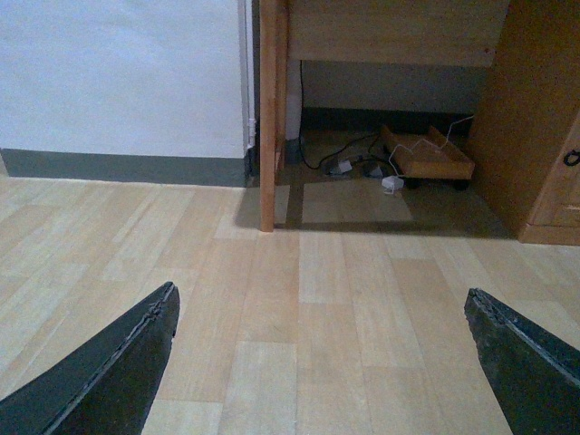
1. Which of these two is further from the camera: the point at (x=255, y=374), the pale wood-plank floor at pixel (x=273, y=263)? Answer in a sentence. Not visible? Then just say "unknown".
My answer is the pale wood-plank floor at pixel (x=273, y=263).
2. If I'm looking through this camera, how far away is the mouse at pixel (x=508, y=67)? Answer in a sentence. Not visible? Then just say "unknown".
unknown
3. I'm trying to figure out if the point at (x=156, y=188) or the point at (x=480, y=310) is closer to the camera. Which? Answer in a sentence.
The point at (x=480, y=310) is closest.
